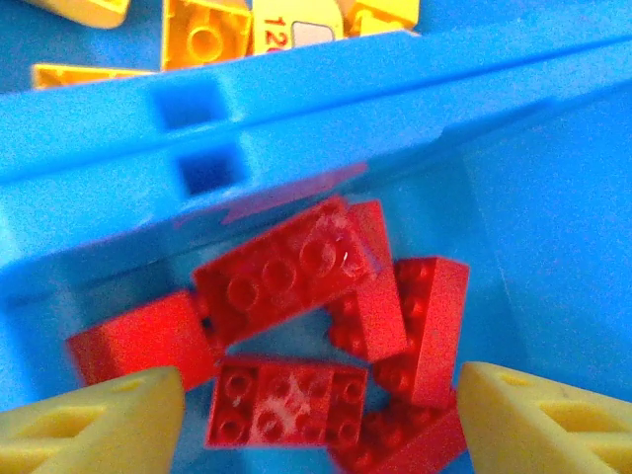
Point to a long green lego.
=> I can't tell, because I don't see any long green lego.
Find the distance between the spot at pixel column 289, row 425 and the camera.
=> 14.9 cm
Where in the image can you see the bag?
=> I can't find the bag in this picture.
Tell me if the divider at column 296, row 109 is beyond 9 cm from the camera.
=> Nope
